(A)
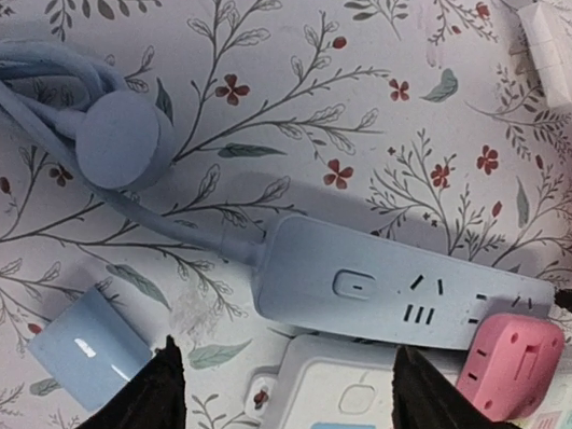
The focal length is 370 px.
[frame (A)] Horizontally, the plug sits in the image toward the right.
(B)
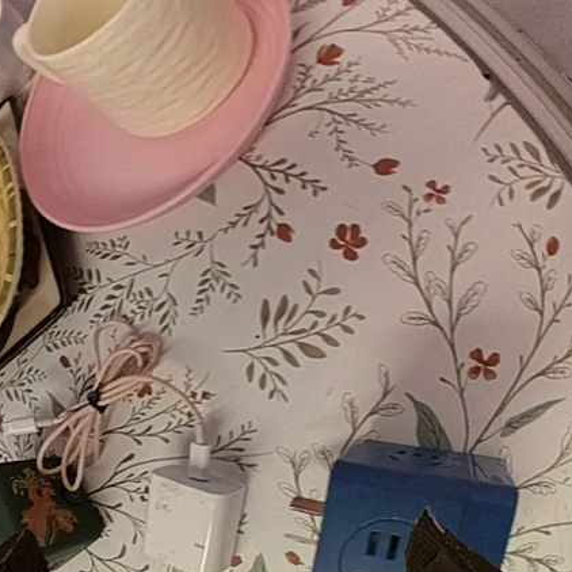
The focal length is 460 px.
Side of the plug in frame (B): left.
